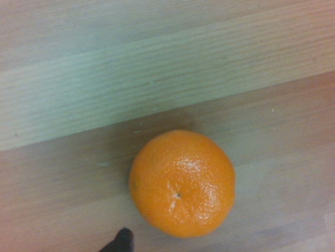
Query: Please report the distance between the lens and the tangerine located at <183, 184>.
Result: 15.6 centimetres
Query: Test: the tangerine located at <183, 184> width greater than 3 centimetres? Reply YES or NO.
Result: YES
